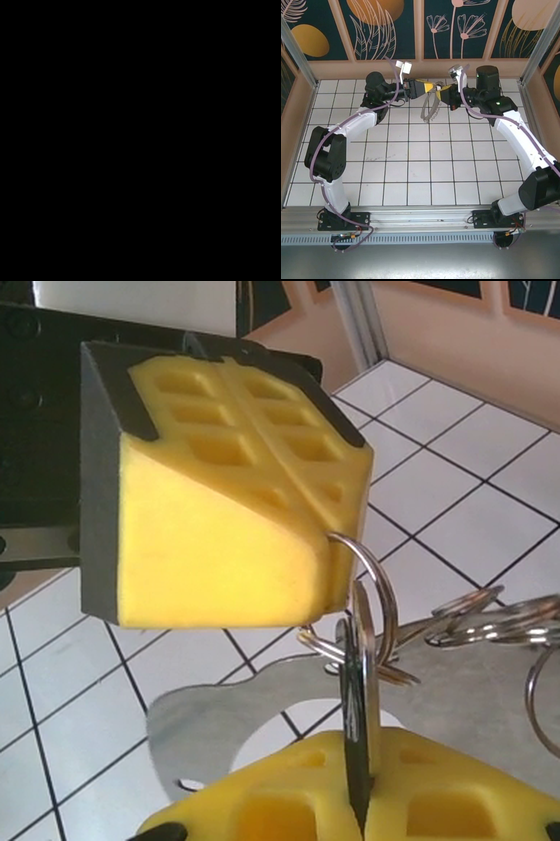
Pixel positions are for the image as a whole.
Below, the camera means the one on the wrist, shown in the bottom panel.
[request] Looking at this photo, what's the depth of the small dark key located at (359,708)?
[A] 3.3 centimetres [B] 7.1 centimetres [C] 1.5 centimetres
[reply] B
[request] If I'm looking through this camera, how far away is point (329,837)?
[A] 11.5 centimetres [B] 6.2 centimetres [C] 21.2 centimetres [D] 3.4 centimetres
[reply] B
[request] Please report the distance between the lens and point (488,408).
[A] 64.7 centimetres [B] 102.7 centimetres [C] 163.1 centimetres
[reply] A
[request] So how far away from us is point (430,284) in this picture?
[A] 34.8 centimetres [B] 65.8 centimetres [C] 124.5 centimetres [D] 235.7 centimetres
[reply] B
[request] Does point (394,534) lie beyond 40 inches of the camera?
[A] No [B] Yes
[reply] A
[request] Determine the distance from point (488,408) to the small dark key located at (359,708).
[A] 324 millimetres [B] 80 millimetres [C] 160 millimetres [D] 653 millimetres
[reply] D
